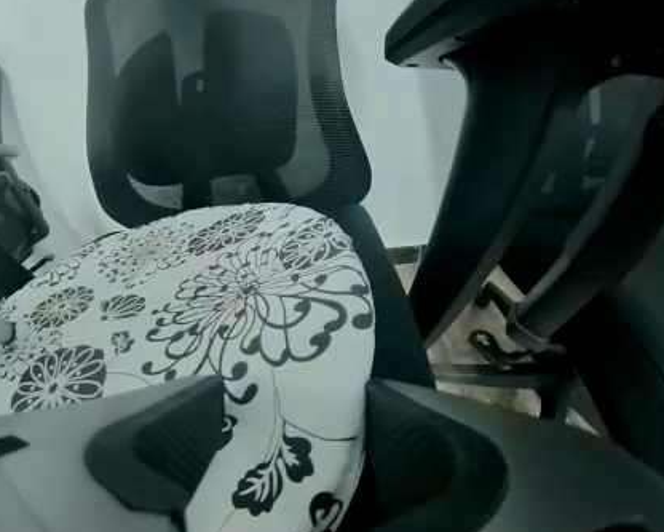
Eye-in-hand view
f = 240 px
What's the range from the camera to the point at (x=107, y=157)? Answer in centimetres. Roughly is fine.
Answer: Somewhere near 28 cm.
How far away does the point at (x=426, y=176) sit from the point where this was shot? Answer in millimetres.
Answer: About 693 mm from the camera.
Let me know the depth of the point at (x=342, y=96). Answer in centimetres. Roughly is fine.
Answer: The depth is 27 cm.
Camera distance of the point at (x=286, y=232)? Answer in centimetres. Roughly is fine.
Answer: Approximately 20 cm.
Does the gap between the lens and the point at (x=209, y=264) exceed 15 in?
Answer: no
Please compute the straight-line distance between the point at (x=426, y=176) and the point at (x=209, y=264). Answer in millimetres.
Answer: Approximately 691 mm.
